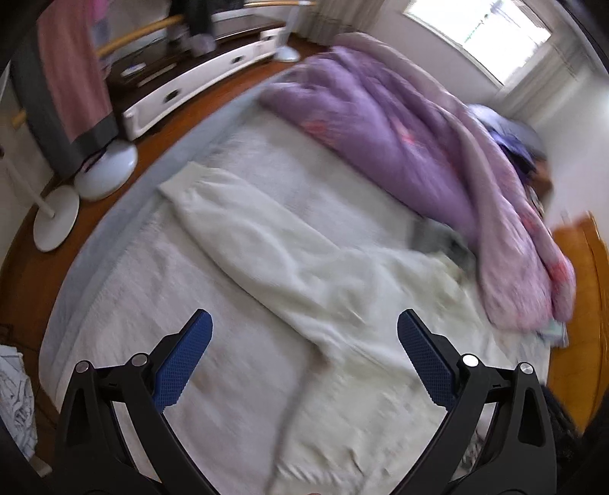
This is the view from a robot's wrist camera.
[request] Can you tell how far the bed @ (113,305) is from the camera?
(1) 29.2 centimetres (2) 9.1 centimetres (3) 5.1 centimetres (4) 16.3 centimetres
[reply] 1
[request] is the camera less than 50 centimetres away from the white drawer cabinet @ (198,83)
(1) No (2) Yes
[reply] 1
[request] What distance is the spot at (472,296) from the camera at?
(1) 84.4 centimetres (2) 126.3 centimetres (3) 56.4 centimetres (4) 37.7 centimetres
[reply] 3
[request] Tell me the distance from the viewpoint to the spot at (259,406).
(1) 59.4 centimetres (2) 31.9 centimetres (3) 17.2 centimetres
[reply] 2
